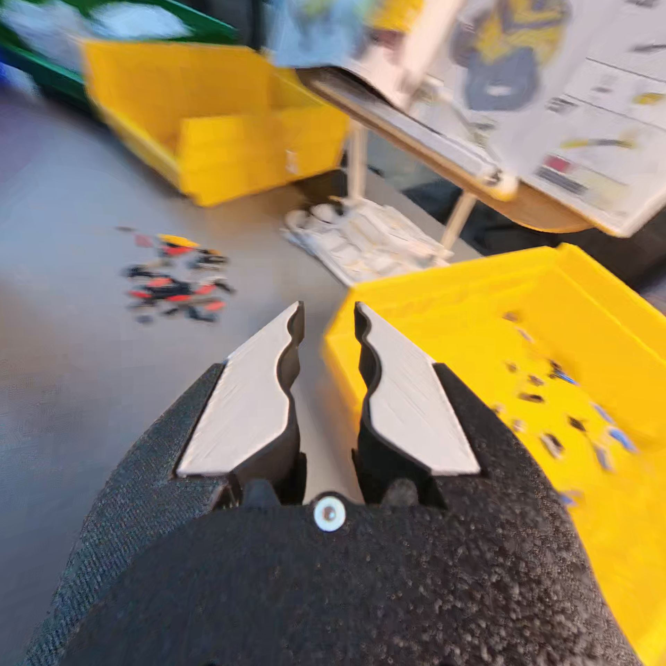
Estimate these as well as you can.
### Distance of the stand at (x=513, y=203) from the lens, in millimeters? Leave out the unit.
216

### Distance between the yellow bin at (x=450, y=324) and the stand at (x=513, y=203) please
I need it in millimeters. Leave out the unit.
133

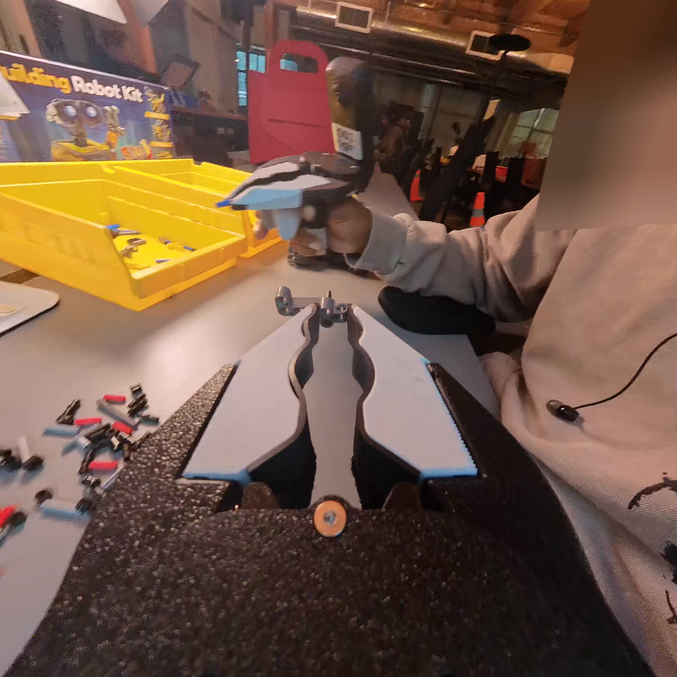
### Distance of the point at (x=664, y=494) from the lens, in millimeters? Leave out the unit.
160

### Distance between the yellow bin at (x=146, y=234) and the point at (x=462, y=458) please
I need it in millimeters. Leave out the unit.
626

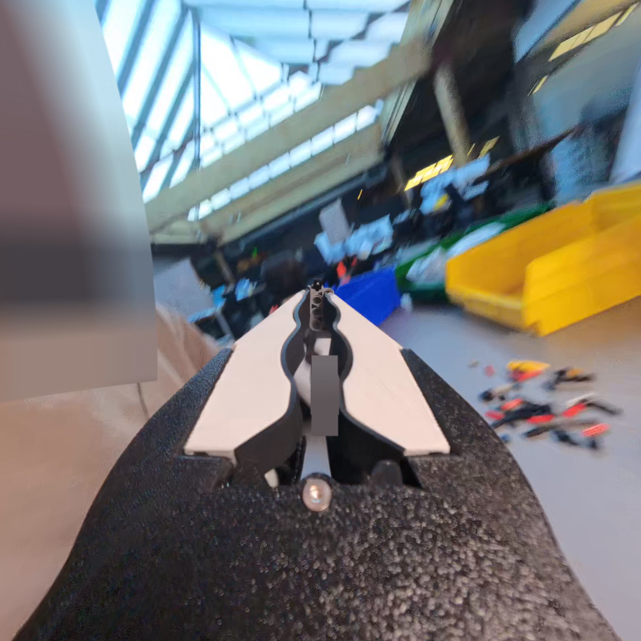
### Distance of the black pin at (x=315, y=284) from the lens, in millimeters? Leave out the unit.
148

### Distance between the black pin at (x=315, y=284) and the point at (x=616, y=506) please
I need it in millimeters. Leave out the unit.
231

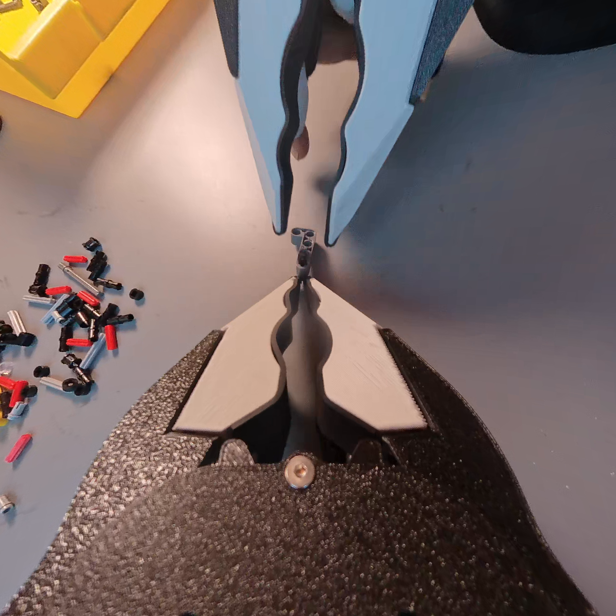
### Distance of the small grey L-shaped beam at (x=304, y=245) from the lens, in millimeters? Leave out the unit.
150

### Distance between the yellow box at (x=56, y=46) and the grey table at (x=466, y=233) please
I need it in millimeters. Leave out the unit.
306

